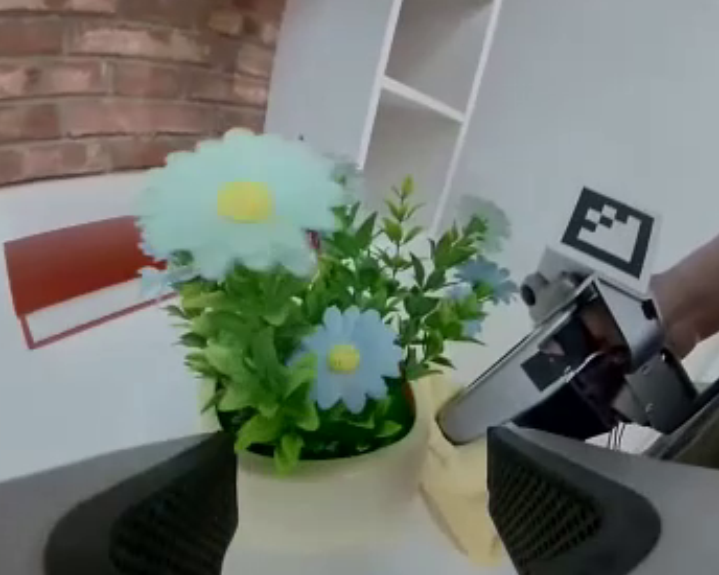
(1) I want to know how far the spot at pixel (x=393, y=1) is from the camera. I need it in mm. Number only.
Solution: 299
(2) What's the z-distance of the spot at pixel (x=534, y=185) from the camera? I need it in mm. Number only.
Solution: 778
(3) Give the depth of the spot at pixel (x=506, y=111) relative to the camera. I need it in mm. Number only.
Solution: 757
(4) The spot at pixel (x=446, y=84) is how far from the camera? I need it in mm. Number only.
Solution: 541
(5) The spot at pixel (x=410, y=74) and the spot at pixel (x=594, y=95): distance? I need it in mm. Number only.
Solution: 491
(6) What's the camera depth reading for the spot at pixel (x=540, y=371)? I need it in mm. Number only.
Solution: 159
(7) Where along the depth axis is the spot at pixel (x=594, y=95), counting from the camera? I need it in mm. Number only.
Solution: 607
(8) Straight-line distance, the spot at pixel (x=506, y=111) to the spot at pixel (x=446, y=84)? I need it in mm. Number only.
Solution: 336
